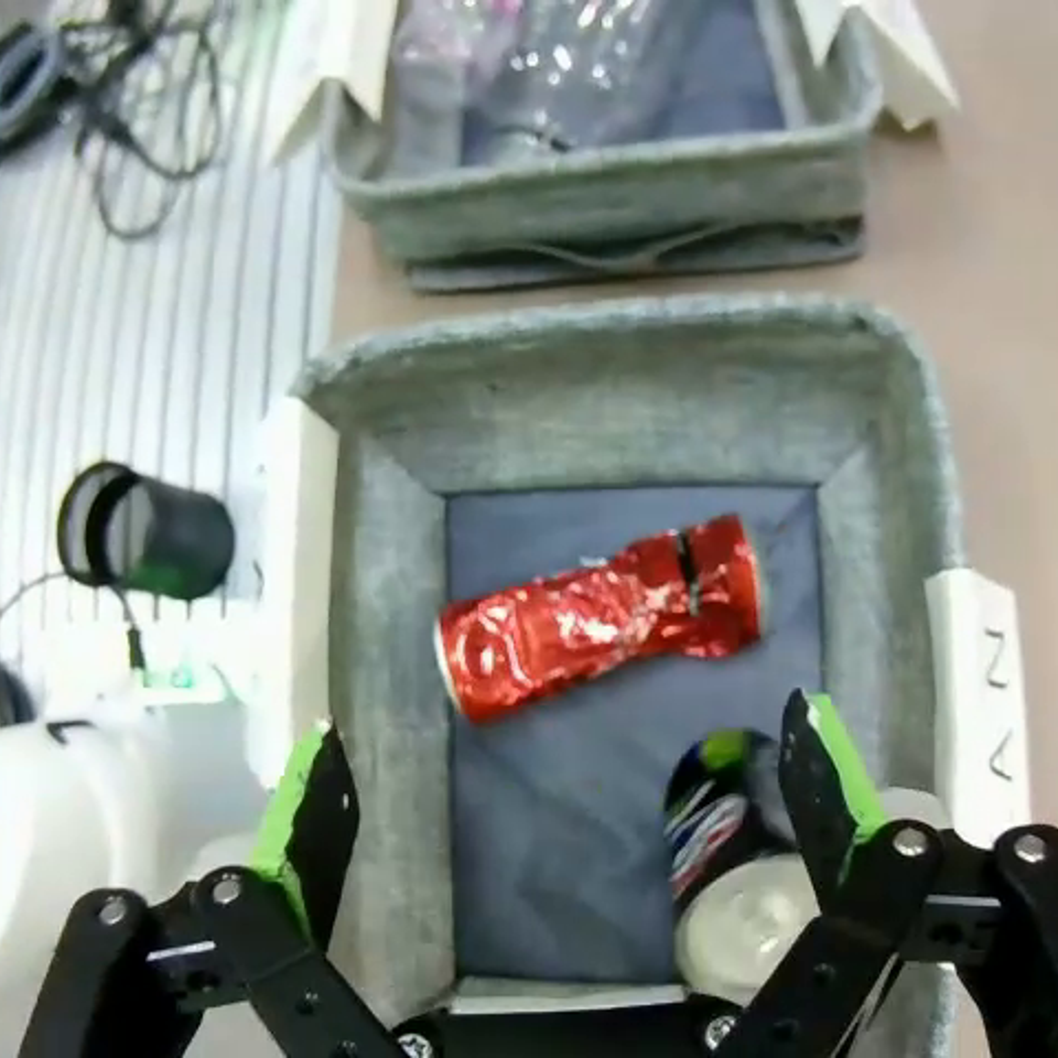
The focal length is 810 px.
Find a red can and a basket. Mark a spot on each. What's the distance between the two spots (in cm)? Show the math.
Red can: at (596, 618), depth ≈ 29.5 cm
Basket: at (596, 380), depth ≈ 30.9 cm
Difference in the image plane ≈ 9.1 cm
Depth difference = 30.9 - 29.5 = 1.4 cm
Total distance = √(difference in the image plane² + depth difference²) = √(9.1² + 1.4²) = 9.2 cm
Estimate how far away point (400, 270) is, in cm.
38.1
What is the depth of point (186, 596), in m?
0.518
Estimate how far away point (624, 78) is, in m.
0.358
